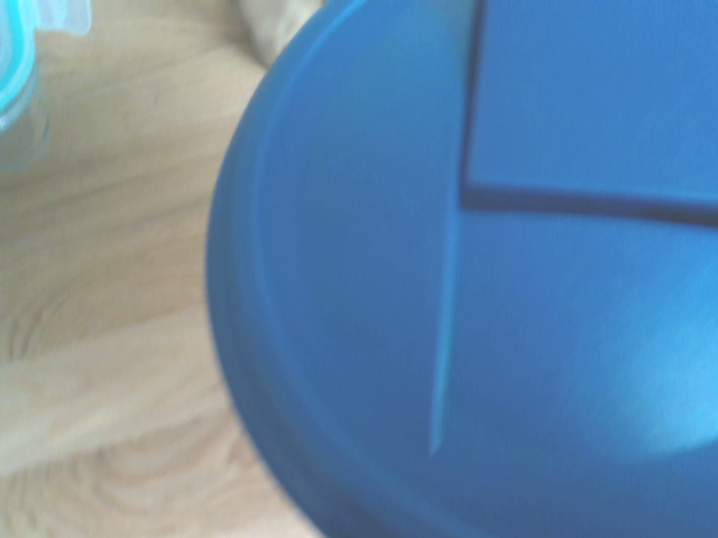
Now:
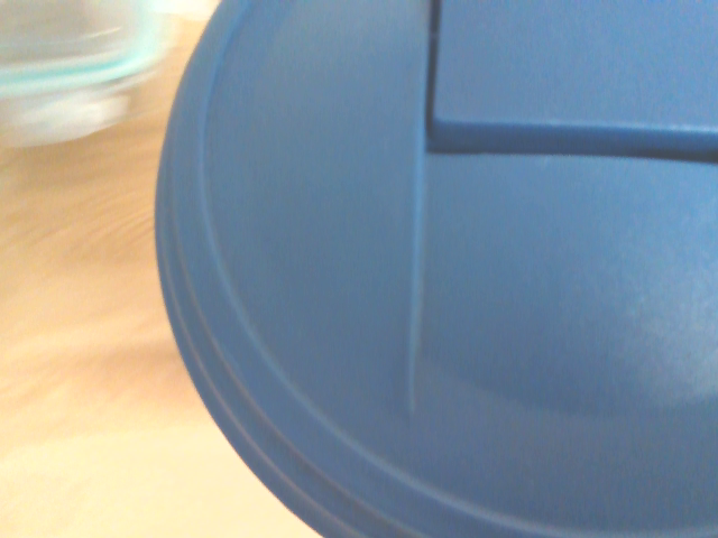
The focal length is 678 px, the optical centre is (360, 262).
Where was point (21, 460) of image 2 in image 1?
out of view
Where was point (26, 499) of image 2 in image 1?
out of view
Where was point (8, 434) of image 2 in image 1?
out of view
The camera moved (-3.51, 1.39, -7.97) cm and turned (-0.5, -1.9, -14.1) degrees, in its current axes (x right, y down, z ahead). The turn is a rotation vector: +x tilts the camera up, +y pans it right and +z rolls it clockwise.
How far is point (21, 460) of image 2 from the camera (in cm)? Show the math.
Match in image 1: out of view, so can't triangulate
Estimated depth ≈ 36.6 cm
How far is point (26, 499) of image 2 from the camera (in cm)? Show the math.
Match in image 1: out of view, so can't triangulate
Estimated depth ≈ 36.1 cm
